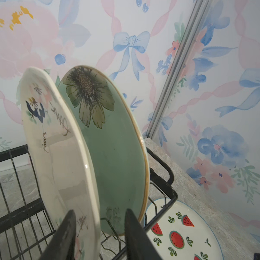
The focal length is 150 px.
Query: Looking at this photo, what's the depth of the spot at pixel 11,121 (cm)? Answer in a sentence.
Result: Relative to the camera, the spot at pixel 11,121 sits at a depth of 37.2 cm.
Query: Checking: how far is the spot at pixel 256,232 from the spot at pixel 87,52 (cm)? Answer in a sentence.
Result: From the spot at pixel 256,232 to the spot at pixel 87,52 it is 76.6 cm.
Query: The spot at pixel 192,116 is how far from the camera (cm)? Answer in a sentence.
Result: Measured from the camera, the spot at pixel 192,116 is 67.1 cm away.
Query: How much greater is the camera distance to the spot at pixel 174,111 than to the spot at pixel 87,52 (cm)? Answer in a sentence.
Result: Behind the spot at pixel 87,52, at a greater camera distance, sits the spot at pixel 174,111, by 30.8 cm.
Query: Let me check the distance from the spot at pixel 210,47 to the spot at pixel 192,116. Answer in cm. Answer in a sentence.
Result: The estimated distance from the spot at pixel 192,116 to the spot at pixel 210,47 is 23.6 cm.
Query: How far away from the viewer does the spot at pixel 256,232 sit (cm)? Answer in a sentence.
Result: The distance between the lens and the spot at pixel 256,232 is 56.9 cm.
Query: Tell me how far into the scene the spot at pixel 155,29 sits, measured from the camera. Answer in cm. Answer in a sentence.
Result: The distance between the lens and the spot at pixel 155,29 is 52.8 cm.
